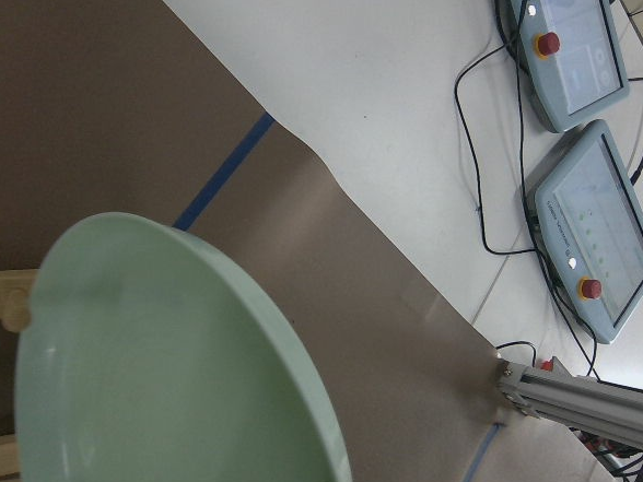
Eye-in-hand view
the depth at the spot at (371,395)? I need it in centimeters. 46.4
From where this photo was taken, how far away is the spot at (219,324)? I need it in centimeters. 21.1
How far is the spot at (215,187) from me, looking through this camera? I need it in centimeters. 38.5
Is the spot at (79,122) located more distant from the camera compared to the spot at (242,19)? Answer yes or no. No
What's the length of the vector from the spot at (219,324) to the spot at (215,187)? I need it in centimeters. 19.4
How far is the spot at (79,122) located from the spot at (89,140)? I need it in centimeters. 1.3
